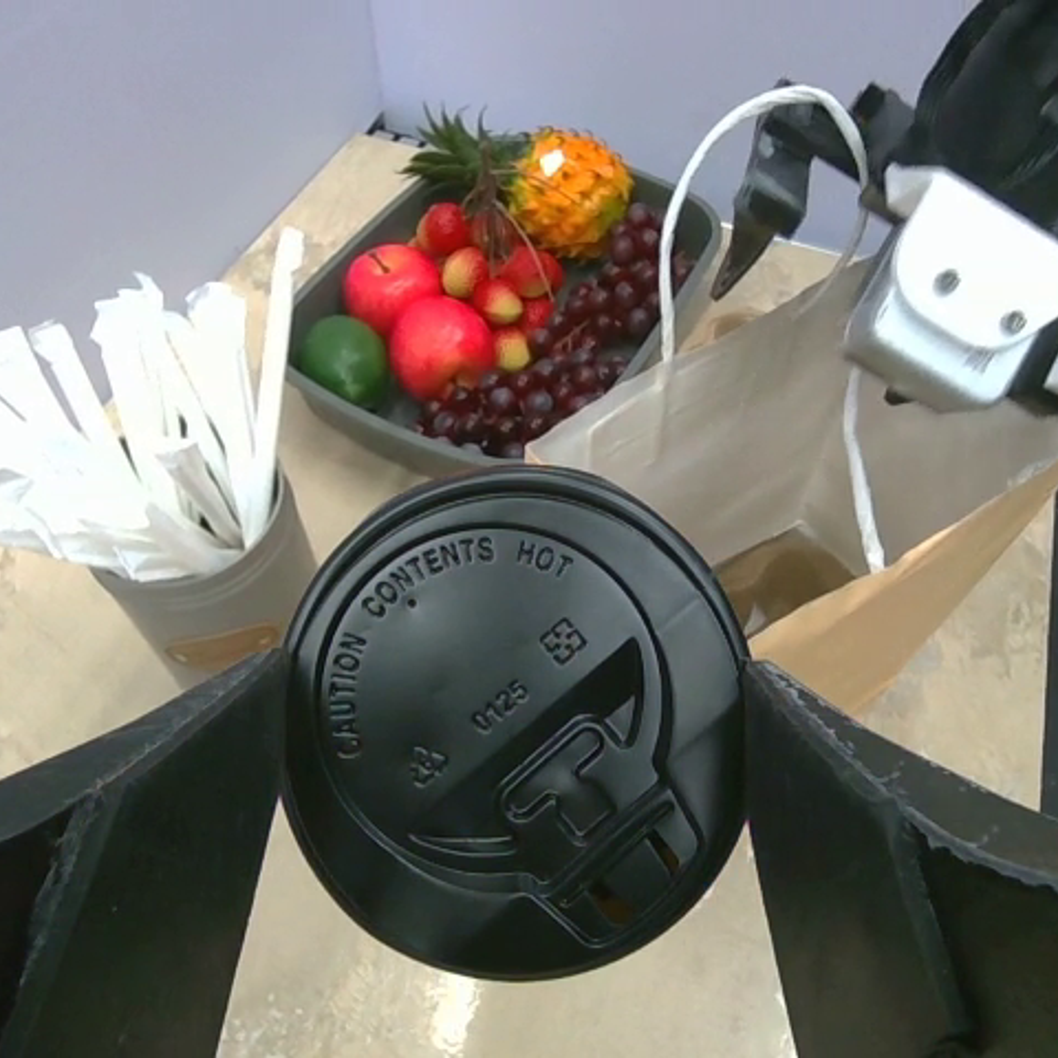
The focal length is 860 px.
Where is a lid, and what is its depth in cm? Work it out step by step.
Position in the image: (512, 728)
Endpoints: (511, 977), (519, 468)
Size in the image = √((519 - 511)² + (977 - 468)²) = 509 px
Actual size ≈ 8.4 cm
Depth = focal length · actual size / size in the image = 860 · 8.4 / 509 = 14.2 cm
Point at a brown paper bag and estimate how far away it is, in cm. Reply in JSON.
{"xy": [787, 556], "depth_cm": 52.6}
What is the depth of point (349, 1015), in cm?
43.2
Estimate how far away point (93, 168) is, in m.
0.583
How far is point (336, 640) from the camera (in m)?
0.146
